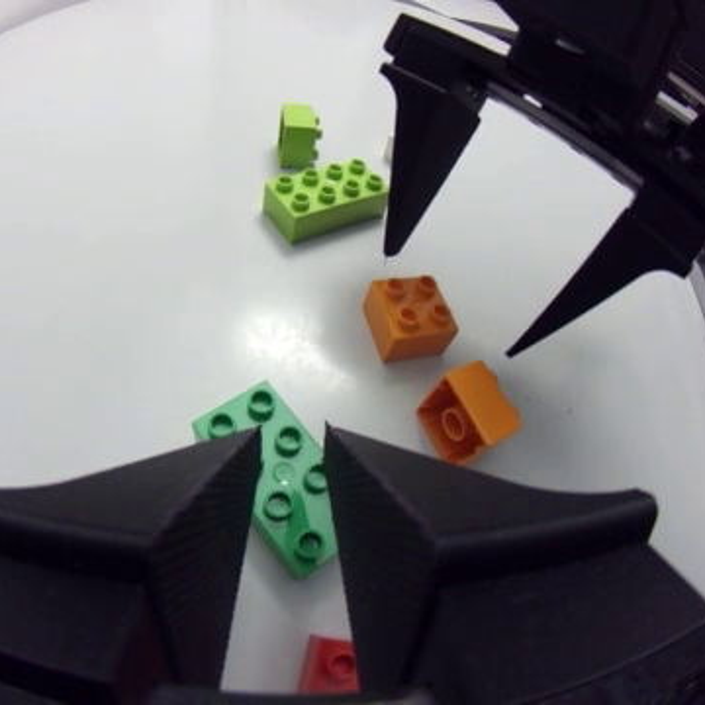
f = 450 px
- Viewing this photo on a small screen that starts at the top and scrolls down, which of the green brick at (290, 502) or the orange brick at (408, 312) comes into view last? Return JSON.
- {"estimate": "the green brick"}
- When a scanner sweeps this picture from top to bottom, does it reach the green brick at (290, 502) later than the orange brick at (408, 312)? Return JSON.
- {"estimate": "yes"}
- To switch this shot from landscape to portrait, suppose you rotate it a quarter turn to the left, counterclockwise. Would the orange brick at (408, 312) then sit above or below the green brick at (290, 502)? Return JSON.
- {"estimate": "above"}
- Suppose a straight sweep across the picture passes the green brick at (290, 502) and then the orange brick at (408, 312). Does it end on the right or left side? Return JSON.
- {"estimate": "right"}
